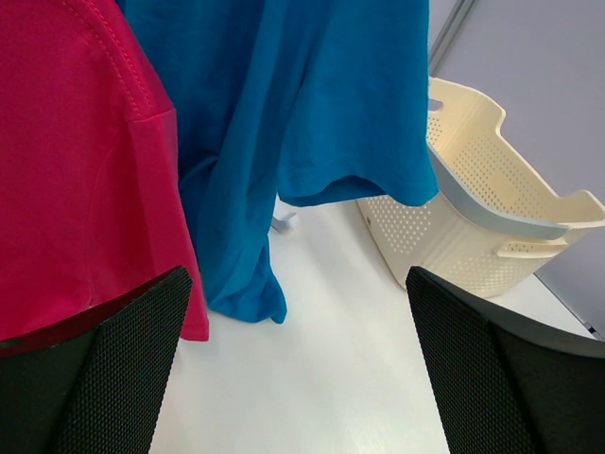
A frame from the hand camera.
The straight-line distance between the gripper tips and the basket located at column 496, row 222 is 34 centimeters.
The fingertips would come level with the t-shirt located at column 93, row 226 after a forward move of 9 centimeters.
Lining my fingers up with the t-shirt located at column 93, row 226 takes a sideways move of 15 centimeters left.
